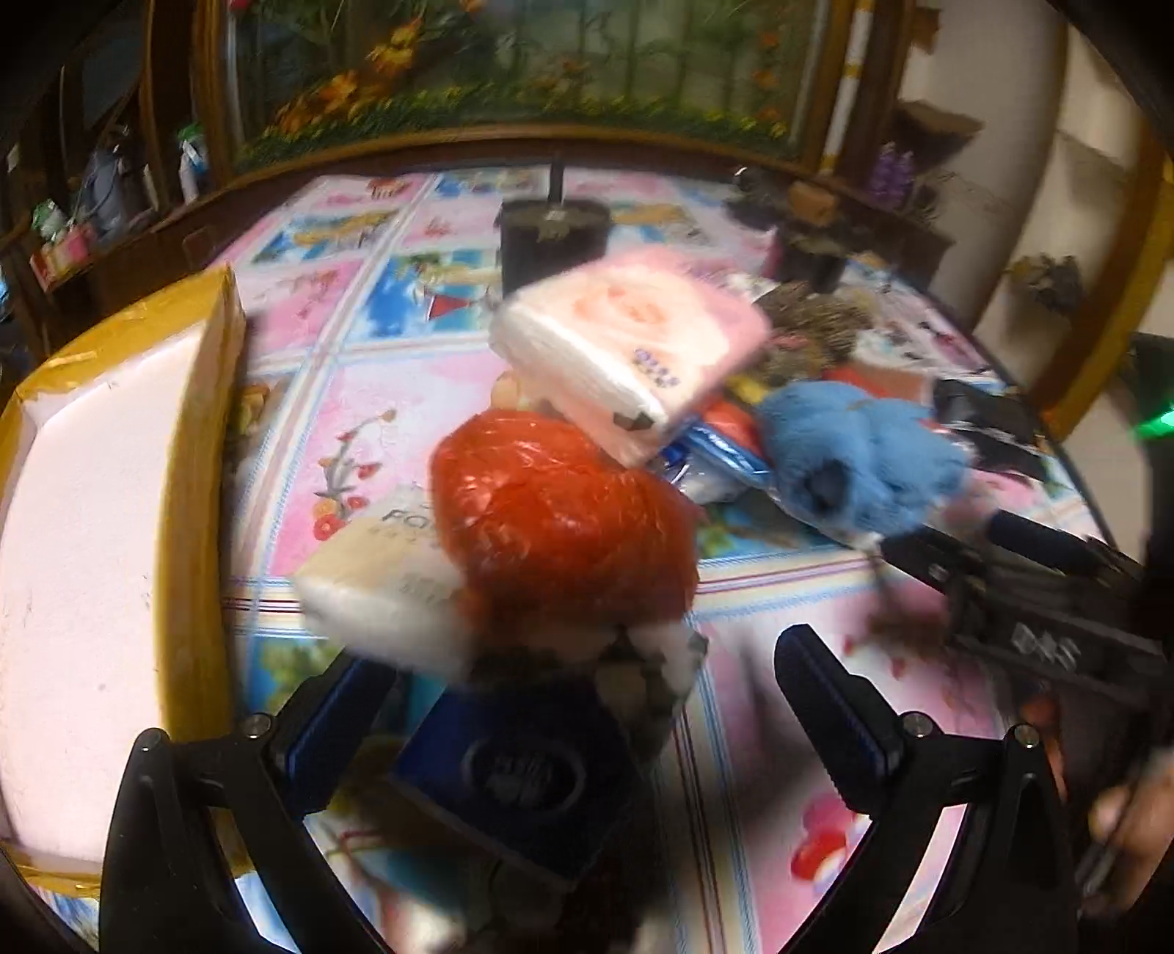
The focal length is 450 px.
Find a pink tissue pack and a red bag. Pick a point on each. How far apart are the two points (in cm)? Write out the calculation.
Pink tissue pack: at (625, 339), depth ≈ 10.7 cm
Red bag: at (548, 528), depth ≈ 9.0 cm
Offset across the image ≈ 4.8 cm
Depth offset = 10.7 − 9.0 = 1.7 cm
Distance = √(offset across the image² + depth offset²) = √(4.8² + 1.7²) = 5.1 cm
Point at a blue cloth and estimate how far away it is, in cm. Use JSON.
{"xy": [858, 465], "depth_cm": 9.5}
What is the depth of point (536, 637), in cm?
9.6
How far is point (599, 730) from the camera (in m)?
0.094
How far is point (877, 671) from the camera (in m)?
0.132
